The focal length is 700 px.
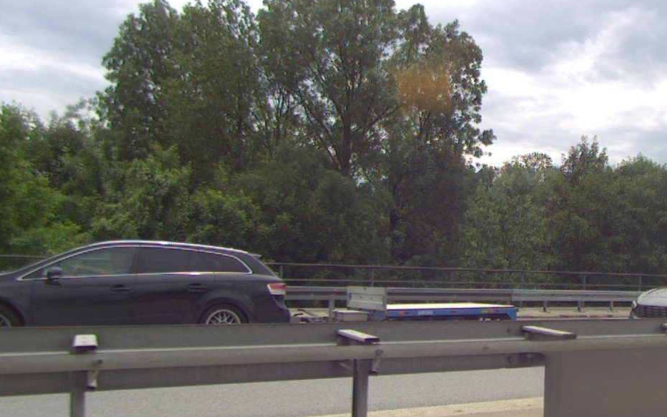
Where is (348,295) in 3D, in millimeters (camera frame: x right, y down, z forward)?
(234, 1274, 10769)

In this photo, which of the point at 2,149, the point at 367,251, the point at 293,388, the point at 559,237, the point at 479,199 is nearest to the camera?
the point at 293,388

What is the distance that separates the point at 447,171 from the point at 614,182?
901 centimetres

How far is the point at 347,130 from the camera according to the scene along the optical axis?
134ft

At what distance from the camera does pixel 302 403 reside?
5.18 meters

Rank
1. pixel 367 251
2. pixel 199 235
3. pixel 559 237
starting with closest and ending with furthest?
pixel 199 235
pixel 367 251
pixel 559 237

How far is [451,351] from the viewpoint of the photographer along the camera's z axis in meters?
4.39

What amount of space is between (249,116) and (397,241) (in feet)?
75.2

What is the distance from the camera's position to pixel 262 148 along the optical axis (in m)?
40.6

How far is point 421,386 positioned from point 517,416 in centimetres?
172

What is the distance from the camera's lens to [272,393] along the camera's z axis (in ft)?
18.5

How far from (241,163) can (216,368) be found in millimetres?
36579

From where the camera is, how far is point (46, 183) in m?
27.5

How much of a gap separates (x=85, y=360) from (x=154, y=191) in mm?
25999

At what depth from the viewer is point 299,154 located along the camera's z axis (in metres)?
36.1

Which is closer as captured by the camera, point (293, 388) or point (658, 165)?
point (293, 388)

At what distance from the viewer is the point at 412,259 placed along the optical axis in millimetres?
34277

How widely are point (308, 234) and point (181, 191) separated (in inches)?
220

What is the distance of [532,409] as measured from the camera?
445cm

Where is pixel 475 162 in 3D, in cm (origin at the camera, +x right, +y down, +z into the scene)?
(876, -278, 4296)

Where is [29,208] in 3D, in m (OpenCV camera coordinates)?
(-10.75, 0.12, 28.05)

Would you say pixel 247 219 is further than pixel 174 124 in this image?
No

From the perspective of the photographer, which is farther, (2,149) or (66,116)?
(66,116)
